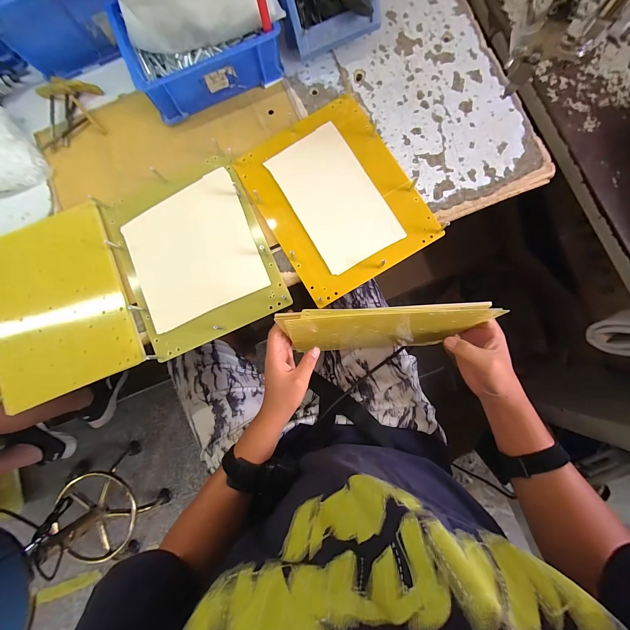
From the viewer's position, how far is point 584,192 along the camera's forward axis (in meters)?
0.388

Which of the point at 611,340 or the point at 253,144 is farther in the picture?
the point at 611,340

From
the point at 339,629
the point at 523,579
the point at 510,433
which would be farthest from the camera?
the point at 510,433

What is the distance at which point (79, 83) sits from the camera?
406 millimetres

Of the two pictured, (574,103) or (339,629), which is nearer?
(339,629)

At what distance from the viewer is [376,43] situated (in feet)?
1.336

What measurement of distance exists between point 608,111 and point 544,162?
12.4 cm

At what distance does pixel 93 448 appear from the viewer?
43.92 inches

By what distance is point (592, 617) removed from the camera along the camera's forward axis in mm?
165

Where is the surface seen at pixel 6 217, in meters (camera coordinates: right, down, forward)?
(-0.454, -0.144, 0.414)

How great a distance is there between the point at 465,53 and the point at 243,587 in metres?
0.668

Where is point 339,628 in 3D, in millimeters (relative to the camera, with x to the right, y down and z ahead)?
(15, 193, 173)

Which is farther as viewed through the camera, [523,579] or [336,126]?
[336,126]

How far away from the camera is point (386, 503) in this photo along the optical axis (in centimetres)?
24.9

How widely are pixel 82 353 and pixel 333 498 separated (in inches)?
14.47

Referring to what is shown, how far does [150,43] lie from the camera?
365mm

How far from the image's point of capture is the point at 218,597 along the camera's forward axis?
0.701 ft

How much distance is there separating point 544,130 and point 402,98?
0.208 meters

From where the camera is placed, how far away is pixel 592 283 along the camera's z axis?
64.6 cm

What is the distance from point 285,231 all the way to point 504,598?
1.299 feet

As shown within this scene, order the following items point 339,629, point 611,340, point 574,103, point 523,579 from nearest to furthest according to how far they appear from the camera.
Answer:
point 339,629 → point 523,579 → point 574,103 → point 611,340

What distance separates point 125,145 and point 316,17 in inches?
13.01

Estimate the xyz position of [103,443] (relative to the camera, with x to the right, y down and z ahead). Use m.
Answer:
(-0.852, 0.517, 1.133)
